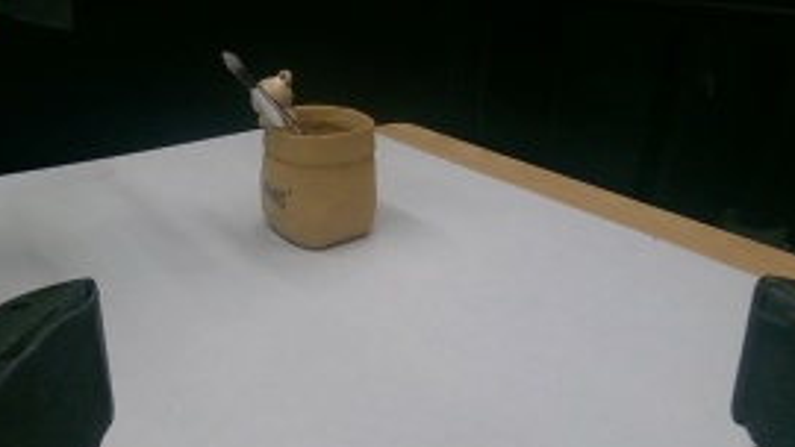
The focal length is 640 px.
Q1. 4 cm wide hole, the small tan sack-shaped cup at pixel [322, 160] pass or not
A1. Nope.

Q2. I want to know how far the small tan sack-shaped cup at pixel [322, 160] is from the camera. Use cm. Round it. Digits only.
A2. 40

